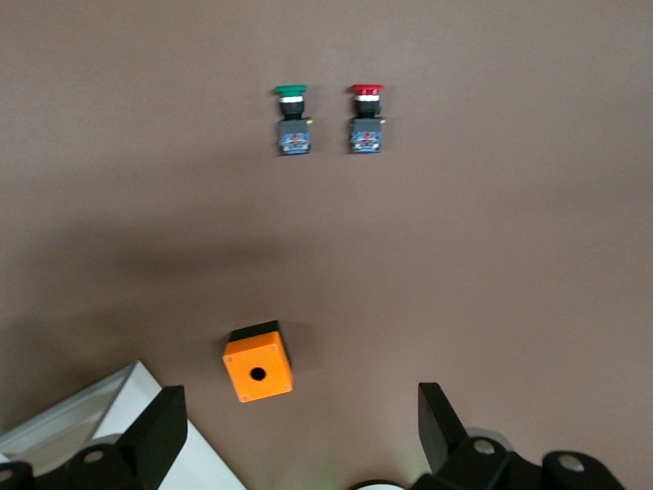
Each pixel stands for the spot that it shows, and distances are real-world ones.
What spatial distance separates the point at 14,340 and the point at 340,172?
514mm

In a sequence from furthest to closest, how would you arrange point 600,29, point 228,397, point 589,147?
point 228,397 → point 589,147 → point 600,29

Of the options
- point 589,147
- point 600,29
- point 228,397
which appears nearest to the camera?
point 600,29

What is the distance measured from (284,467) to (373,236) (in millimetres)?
428

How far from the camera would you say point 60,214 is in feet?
1.64

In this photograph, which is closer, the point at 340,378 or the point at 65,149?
the point at 65,149

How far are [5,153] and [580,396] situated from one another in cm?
90.7

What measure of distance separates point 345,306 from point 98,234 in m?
0.35

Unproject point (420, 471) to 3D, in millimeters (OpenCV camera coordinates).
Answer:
(161, 394, 687)

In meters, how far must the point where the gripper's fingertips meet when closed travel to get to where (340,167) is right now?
0.38

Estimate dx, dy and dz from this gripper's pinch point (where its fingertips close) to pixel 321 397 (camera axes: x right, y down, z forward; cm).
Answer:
(0.0, 17.8, 45.6)

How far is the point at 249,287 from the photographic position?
1.807 feet

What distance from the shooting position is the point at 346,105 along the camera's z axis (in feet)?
1.58

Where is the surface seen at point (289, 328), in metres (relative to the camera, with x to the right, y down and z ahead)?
(-0.058, 0.119, 0.576)

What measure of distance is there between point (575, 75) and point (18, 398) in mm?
892

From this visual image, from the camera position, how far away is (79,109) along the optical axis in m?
0.46

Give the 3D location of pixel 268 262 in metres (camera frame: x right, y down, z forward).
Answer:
(-0.082, 0.022, 0.541)

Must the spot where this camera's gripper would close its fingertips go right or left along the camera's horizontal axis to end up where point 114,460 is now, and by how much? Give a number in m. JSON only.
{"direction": "left", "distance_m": 0.047}

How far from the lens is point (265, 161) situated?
49.6 cm

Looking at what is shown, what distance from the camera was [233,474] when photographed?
0.65m

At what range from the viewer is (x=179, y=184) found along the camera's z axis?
0.50 m

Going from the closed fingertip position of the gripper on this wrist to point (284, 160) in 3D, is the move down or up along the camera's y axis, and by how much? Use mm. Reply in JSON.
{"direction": "up", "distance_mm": 168}

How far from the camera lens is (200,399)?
1.987ft

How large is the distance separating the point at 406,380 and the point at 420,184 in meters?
0.31

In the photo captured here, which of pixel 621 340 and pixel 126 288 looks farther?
pixel 621 340

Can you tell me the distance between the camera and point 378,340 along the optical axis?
0.59 meters
